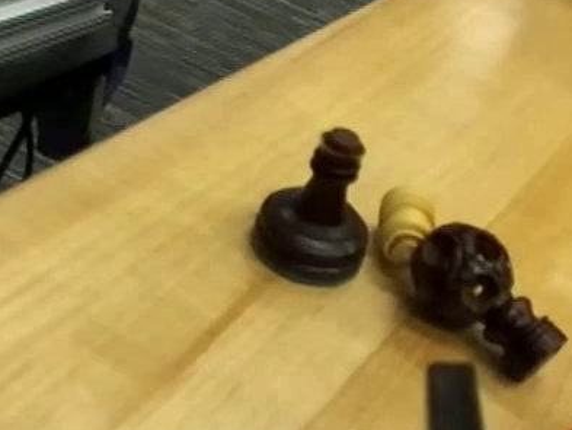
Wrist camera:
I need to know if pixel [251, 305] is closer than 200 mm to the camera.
No.

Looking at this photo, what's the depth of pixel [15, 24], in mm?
Roughly 527 mm from the viewpoint.

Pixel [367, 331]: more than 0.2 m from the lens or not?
Yes.

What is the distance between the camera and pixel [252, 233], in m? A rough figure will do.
About 0.28 m from the camera.

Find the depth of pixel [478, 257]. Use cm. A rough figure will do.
Looks like 26 cm.

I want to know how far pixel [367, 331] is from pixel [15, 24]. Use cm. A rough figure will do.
My estimate is 32 cm.

